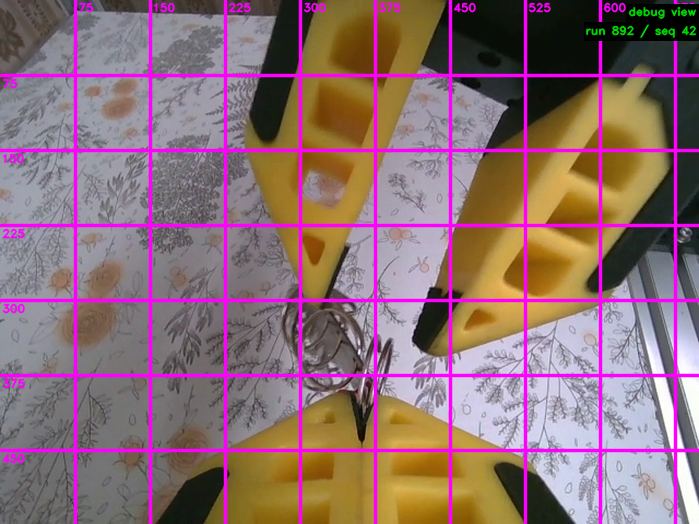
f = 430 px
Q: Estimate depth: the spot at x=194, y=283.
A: 360 mm
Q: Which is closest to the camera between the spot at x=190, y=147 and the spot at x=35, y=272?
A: the spot at x=35, y=272
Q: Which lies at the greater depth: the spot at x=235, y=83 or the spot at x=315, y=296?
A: the spot at x=235, y=83
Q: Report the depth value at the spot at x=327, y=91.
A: 76 mm
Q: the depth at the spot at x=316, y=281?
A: 87 mm
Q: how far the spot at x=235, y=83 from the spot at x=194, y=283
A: 280 mm
